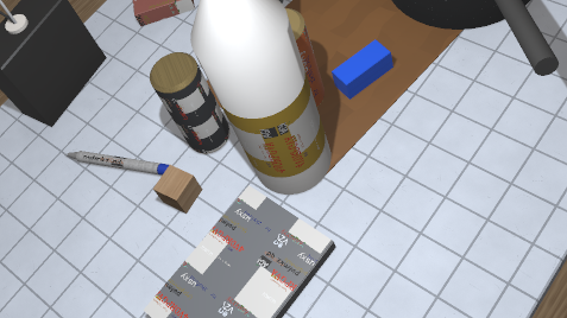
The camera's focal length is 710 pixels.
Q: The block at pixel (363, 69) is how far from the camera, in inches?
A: Roughly 32.1 inches from the viewpoint.
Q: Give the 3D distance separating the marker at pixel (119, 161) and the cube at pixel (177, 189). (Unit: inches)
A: They're about 4.1 inches apart.
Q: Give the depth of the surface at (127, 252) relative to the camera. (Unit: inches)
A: About 31.4 inches from the camera.
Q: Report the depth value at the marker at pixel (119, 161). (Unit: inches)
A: I'd say 33.3 inches.
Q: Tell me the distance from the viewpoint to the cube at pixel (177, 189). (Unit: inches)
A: Estimated at 30.9 inches.
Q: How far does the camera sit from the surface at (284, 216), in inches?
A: It's about 30.0 inches away.
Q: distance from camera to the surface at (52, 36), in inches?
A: That's 33.7 inches.
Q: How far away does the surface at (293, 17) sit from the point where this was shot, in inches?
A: Looks like 29.1 inches.
